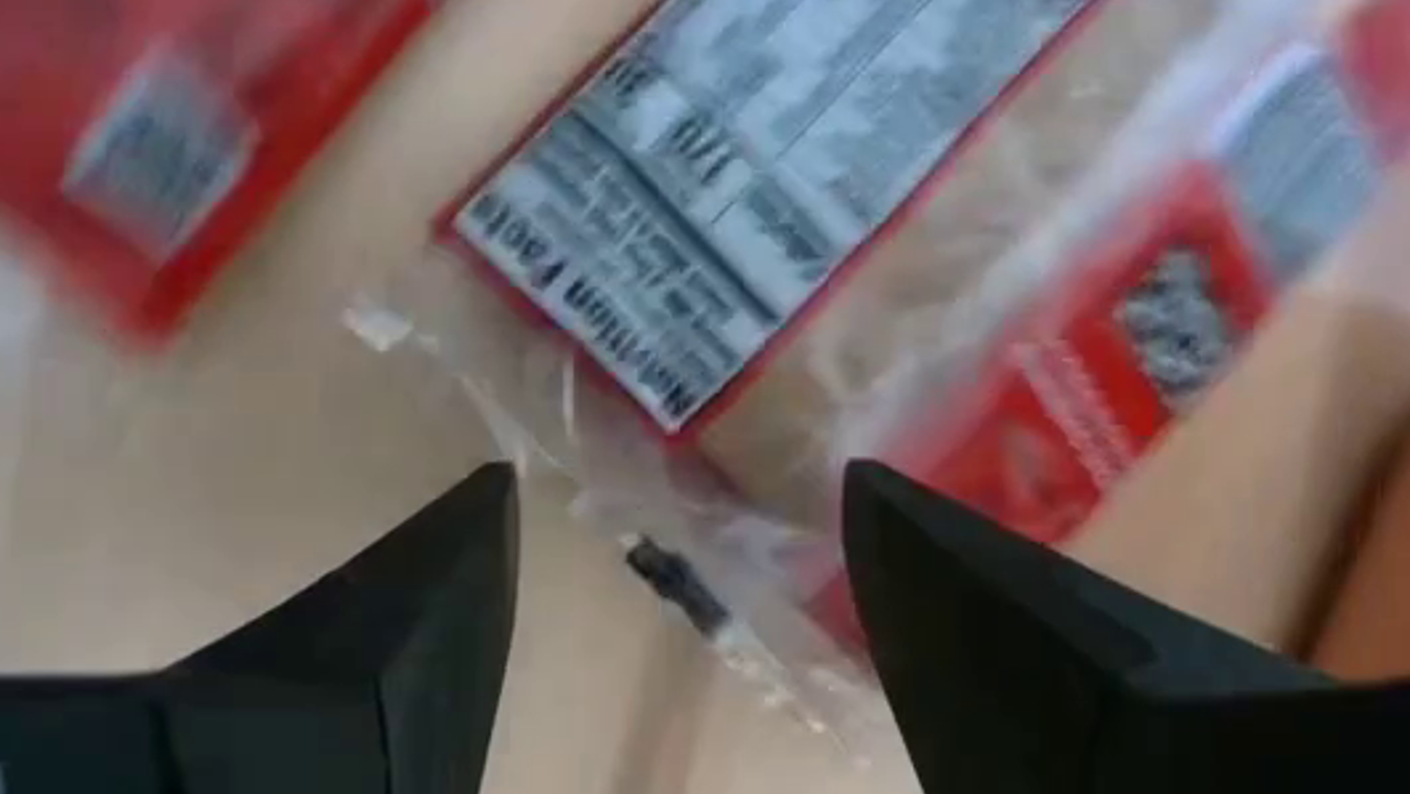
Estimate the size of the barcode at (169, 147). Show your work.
Real span ≈ 1.7 cm
Edges: (114, 223), (214, 86)
Apparent span = √((214 - 114)² + (223 - 86)²) = 170 px
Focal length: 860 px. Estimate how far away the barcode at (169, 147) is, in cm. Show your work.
Distance from the camera = focal length × real span / apparent span = 860 × 1.7 / 170 = 8.6 cm
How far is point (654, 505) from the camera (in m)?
0.11
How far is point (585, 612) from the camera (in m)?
0.12
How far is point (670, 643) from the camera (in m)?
0.13
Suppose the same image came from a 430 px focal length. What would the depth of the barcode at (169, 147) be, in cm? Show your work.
Distance from the camera = focal length × real span / apparent span = 430 × 1.7 / 170 = 4.3 cm
